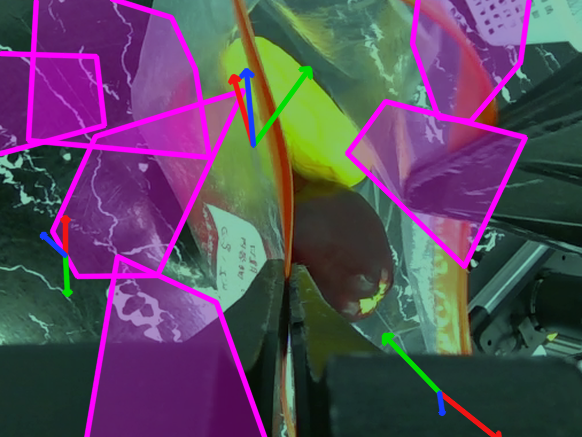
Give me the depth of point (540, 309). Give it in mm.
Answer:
Roughly 461 millimetres.
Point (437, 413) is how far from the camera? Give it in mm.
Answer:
34 millimetres.
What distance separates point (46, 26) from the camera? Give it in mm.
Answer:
I'd estimate 290 millimetres.
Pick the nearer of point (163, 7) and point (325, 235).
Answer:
Should be point (325, 235).
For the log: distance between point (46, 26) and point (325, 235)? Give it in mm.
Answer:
About 229 millimetres.
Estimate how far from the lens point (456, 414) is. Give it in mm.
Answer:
Depth: 32 millimetres.
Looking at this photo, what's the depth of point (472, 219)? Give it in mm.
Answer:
Close to 143 millimetres.
